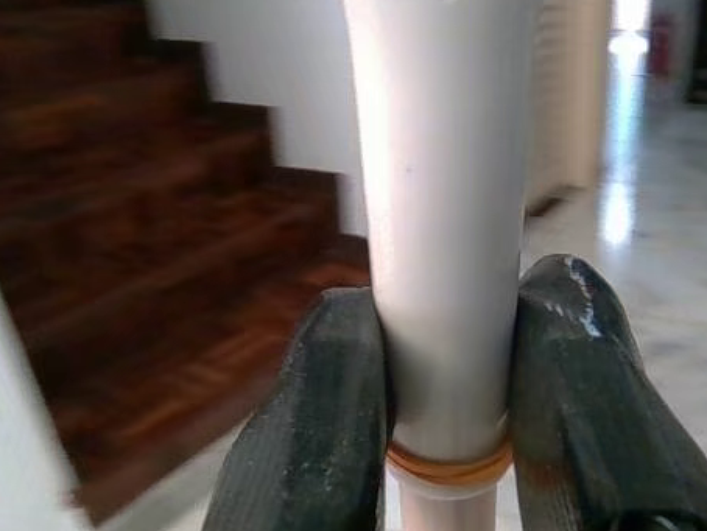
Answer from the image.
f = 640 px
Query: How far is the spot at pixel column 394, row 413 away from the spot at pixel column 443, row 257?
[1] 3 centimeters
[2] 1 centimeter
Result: [1] 3 centimeters
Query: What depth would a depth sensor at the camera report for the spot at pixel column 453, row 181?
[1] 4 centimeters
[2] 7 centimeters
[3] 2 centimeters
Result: [2] 7 centimeters
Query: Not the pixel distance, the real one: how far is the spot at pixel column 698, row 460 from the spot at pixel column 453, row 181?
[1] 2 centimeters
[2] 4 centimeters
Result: [2] 4 centimeters
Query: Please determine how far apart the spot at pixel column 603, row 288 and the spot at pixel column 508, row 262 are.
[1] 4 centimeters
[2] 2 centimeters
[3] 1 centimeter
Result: [2] 2 centimeters
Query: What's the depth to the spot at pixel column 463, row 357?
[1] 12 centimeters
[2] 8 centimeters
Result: [2] 8 centimeters
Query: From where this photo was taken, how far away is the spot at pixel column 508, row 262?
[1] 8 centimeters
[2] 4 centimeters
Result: [1] 8 centimeters
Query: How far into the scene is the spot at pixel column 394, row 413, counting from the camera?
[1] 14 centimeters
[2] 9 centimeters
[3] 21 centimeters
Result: [2] 9 centimeters
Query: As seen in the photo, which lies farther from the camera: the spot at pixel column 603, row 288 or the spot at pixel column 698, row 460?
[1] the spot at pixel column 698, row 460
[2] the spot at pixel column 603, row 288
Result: [2] the spot at pixel column 603, row 288
